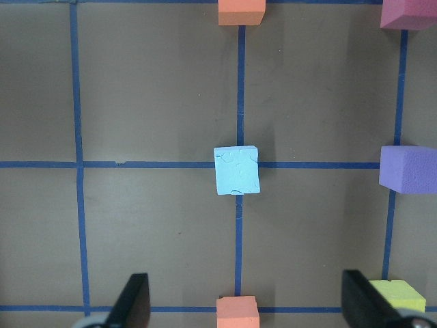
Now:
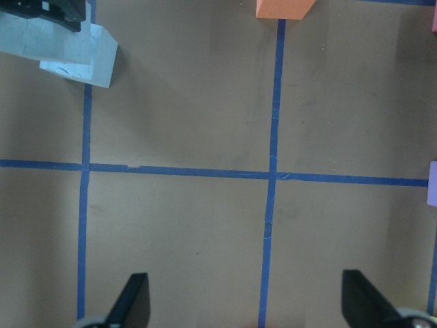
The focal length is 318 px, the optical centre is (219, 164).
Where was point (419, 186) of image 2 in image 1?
[372, 169]
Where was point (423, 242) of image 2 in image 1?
[376, 217]
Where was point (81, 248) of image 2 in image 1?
[81, 232]
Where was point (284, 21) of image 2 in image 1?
[244, 27]
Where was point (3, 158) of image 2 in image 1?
[10, 160]
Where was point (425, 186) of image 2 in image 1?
[377, 168]
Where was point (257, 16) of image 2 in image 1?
[219, 23]
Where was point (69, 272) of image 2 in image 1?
[73, 253]
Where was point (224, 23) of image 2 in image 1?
[190, 32]
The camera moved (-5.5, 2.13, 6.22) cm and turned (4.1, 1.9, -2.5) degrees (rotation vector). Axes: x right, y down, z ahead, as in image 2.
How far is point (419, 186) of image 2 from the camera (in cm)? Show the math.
Same point in image 1: (372, 169)
Lens distortion: small
Without the rotation = (372, 169) rotated by (-4.1, -1.9, 2.5) degrees = (359, 198)
Parallax in x = 359 - 419 = -60 px
Pixels from centre = 359 - 219 = 140 px
Depth = (focal length * move right - pixels from centre * move ahead) / parallax = (318 * (-5.5) - 140 * 6.22) / (-60) = (-1749 - 870.8) / (-60) = -2619.8 / (-60) = 43.7 cm
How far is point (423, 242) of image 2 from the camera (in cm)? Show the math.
Same point in image 1: (376, 217)
Lens distortion: small
Without the rotation = (376, 217) rotated by (-4.1, -1.9, 2.5) degrees = (362, 246)
Parallax in x = 362 - 423 = -61 px
Pixels from centre = 362 - 219 = 143 px
Depth = (focal length * move right - pixels from centre * move ahead) / parallax = (318 * (-5.5) - 143 * 6.22) / (-61) = (-1749 - 889.46) / (-61) = -2638.46 / (-61) = 43.3 cm
